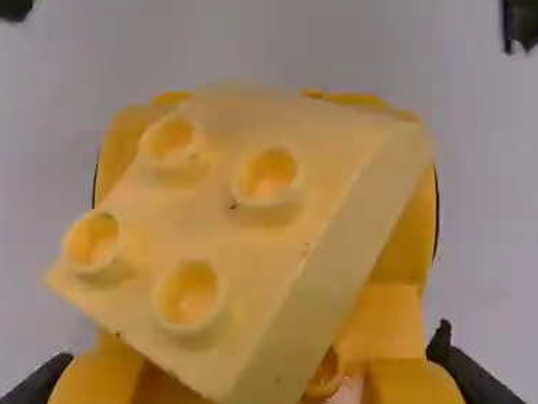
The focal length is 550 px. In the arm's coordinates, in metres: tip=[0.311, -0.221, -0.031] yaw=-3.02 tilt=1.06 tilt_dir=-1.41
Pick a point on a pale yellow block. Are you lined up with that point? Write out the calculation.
Pale yellow block: at (269, 246)
Going straight down, the gripper lands at: (254, 380)
Offset right in the image ~ 0.005 m
Offset up in the image ~ 0.004 m
Image right, in the arm's axes = (cos(yaw), sin(yaw)) = (cos(-3.02), sin(-3.02)) = (-0.993, -0.121)
Image up, in the arm's axes = (-sin(yaw), cos(yaw)) = (0.121, -0.993)
Move = offset right * image right + offset up * image up = 0.005 * (-0.993, -0.121) + 0.004 * (0.121, -0.993) = (-0.004, -0.005) m
New position = tip + move = (0.311, -0.221) + (-0.004, -0.005) = (0.307, -0.226) m
Length of the move = sqrt((-0.004)**2 + (-0.005)**2) = 0.006 m
Lined up (within 0.02 m)? 0.006 < 0.02, so yes
